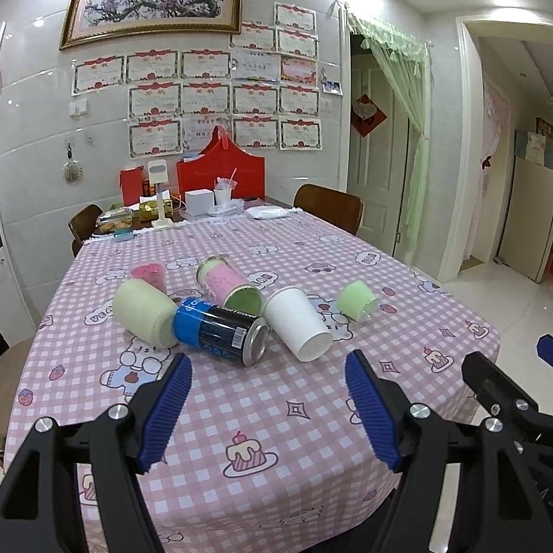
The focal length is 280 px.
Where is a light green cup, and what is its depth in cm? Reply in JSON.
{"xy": [358, 301], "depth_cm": 40.5}
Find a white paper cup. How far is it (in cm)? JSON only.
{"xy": [288, 311], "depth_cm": 35.9}
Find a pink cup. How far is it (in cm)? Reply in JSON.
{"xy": [151, 273], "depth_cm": 43.3}
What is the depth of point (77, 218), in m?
0.835
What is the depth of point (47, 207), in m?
1.052
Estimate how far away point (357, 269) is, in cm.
60.8
